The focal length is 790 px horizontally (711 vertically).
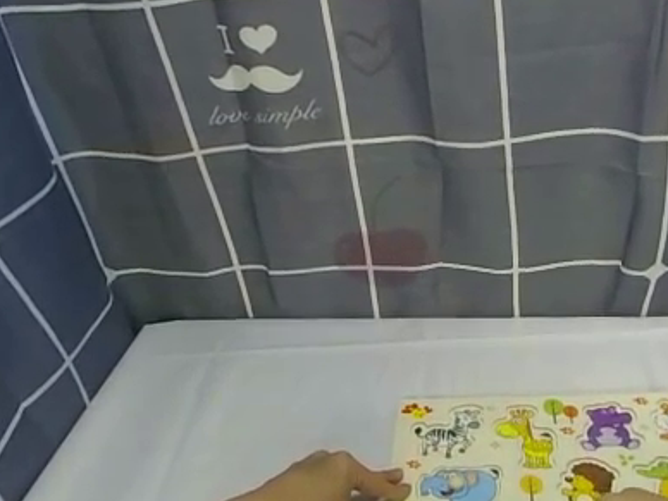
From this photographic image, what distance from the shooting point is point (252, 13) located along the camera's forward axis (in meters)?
0.704

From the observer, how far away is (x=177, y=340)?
91.8 cm

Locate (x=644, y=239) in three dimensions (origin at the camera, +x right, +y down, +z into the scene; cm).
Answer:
(30.6, -1.1, 76.0)

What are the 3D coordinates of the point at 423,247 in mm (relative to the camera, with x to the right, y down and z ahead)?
(94, -3, 830)

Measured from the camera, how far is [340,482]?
59.9 centimetres

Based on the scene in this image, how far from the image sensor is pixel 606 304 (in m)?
0.831

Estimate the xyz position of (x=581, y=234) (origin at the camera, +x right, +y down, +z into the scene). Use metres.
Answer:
(0.248, -0.017, 0.775)

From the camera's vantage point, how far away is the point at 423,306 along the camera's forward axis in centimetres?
88.3

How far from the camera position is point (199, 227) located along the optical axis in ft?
2.833

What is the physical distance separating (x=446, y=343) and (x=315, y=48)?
1.180 ft

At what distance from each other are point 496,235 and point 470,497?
0.292 metres

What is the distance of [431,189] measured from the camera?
2.577 feet

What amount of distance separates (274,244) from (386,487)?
12.73 inches

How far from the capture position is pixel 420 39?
26.88 inches

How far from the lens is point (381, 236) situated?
0.834 m
